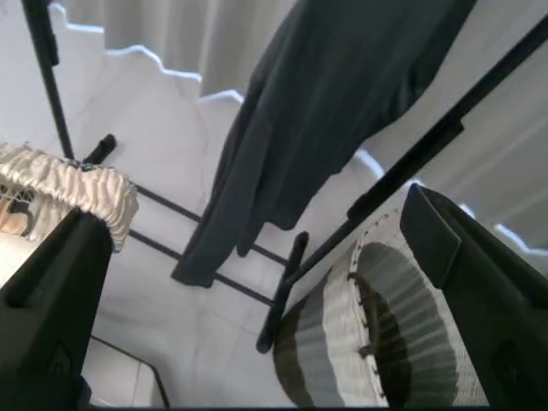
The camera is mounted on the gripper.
**How far do you reckon pixel (503,220) is from pixel (218,316)? (in millimeters) Number only.**
1136

**What's the camera's distance to pixel (202,241)? (in millimeters) Number only.**
736

**Estimate the real-world distance between pixel (202,241) and pixel (257,285). (in millimeters) Number only.**
437

